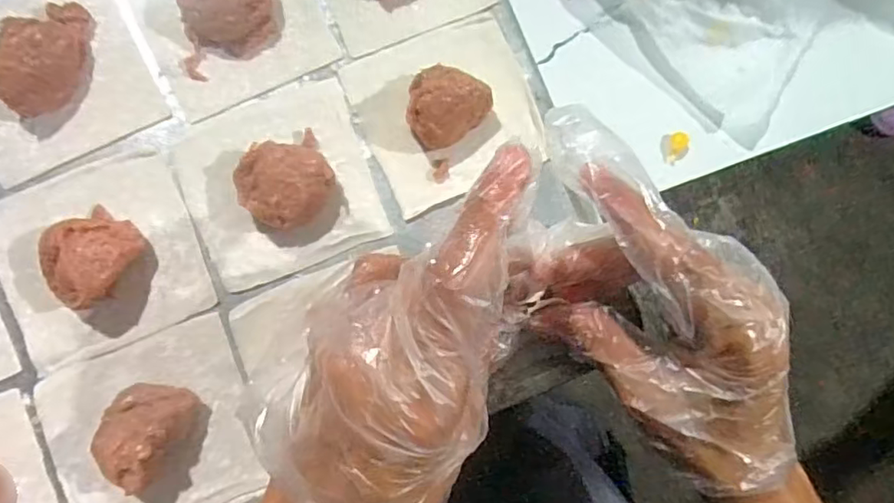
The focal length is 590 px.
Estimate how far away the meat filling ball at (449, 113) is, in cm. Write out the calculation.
Edges: (438, 63), (438, 150)
Physical size ≈ 3.9 cm
Apparent size = 150 − 63 = 87 px
Depth = focal length × physical size / apparent size = 590 × 3.9 / 87 = 26.4 cm
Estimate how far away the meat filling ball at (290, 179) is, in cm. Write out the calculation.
Edges: (237, 198), (334, 171)
Physical size ≈ 4.4 cm
Apparent size = √((334 − 237)² + (198 − 171)²) = 101 px
Depth = focal length × physical size / apparent size = 590 × 4.4 / 101 = 25.7 cm
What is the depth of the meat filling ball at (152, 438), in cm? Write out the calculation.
Edges: (183, 387), (107, 480)
Physical size ≈ 4.9 cm
Apparent size = √((183 − 107)² + (480 − 387)²) = 120 px
Depth = focal length × physical size / apparent size = 590 × 4.9 / 120 = 24.1 cm
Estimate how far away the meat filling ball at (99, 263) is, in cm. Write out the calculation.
Edges: (131, 221), (55, 296)
Physical size ≈ 4.4 cm
Apparent size = √((131 − 55)² + (296 − 221)²) = 107 px
Depth = focal length × physical size / apparent size = 590 × 4.4 / 107 = 24.3 cm
